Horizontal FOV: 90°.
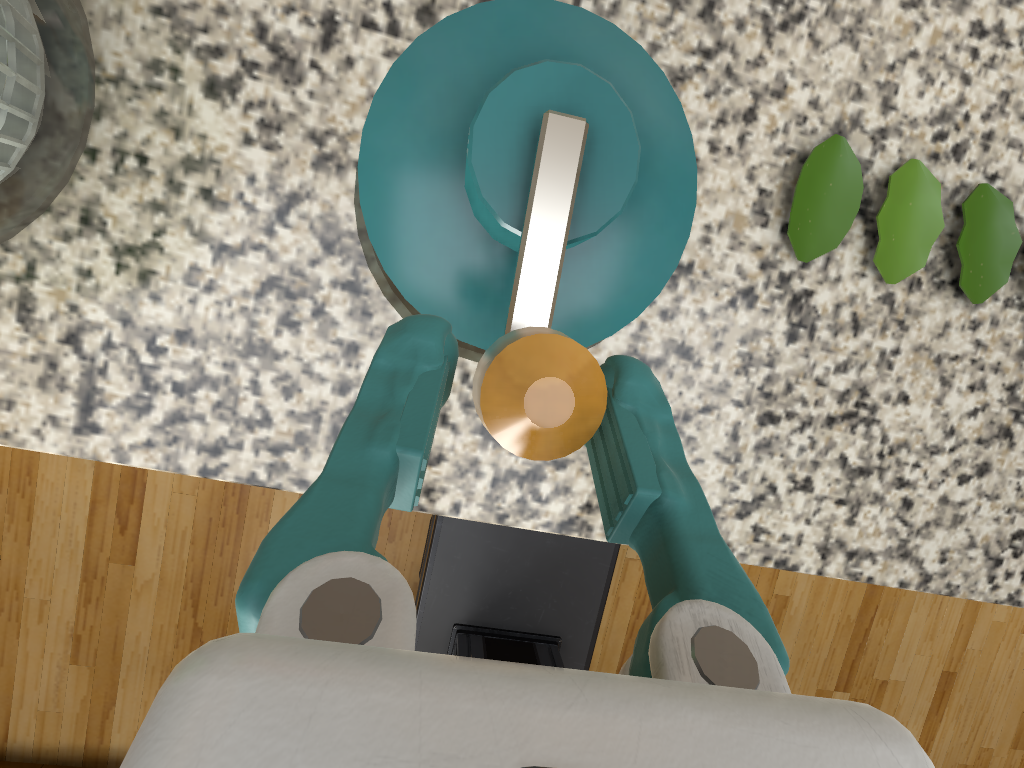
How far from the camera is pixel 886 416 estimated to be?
38.1cm

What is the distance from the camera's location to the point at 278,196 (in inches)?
12.18

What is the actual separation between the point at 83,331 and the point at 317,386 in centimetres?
13.8

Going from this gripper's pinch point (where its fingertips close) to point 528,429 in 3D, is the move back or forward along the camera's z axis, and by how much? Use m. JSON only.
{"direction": "back", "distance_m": 0.024}

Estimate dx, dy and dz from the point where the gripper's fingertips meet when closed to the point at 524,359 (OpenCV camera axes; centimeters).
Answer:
(0.1, -0.3, -2.4)

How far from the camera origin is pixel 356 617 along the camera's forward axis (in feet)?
0.199

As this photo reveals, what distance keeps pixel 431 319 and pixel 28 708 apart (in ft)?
5.932

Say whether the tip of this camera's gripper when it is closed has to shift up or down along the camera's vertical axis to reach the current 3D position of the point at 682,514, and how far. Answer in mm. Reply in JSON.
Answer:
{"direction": "down", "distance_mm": 25}

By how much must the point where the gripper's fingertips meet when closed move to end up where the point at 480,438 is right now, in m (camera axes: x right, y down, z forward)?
(-0.023, 0.039, 0.223)

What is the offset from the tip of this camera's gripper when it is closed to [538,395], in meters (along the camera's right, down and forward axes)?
(0.003, 0.004, -0.026)

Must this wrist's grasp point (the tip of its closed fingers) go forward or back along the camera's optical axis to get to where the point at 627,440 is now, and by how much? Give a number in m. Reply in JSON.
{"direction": "back", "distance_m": 0.022}

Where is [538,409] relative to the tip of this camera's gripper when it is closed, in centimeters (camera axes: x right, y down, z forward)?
(0.3, 0.7, -2.5)

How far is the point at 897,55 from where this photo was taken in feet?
1.127

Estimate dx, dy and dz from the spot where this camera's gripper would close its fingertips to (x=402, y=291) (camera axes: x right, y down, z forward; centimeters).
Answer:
(-3.9, -2.9, 4.9)

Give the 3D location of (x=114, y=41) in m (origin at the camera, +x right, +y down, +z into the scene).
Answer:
(-0.224, -0.193, 0.288)

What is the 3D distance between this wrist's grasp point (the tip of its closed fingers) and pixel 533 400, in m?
0.026

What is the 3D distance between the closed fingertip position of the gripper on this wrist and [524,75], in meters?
0.080

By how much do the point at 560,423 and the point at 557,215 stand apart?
2.41 inches

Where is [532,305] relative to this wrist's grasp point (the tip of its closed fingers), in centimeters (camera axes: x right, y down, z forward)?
(0.3, -1.9, 1.2)

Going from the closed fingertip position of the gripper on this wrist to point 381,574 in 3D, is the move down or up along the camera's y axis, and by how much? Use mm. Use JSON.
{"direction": "down", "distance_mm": 26}
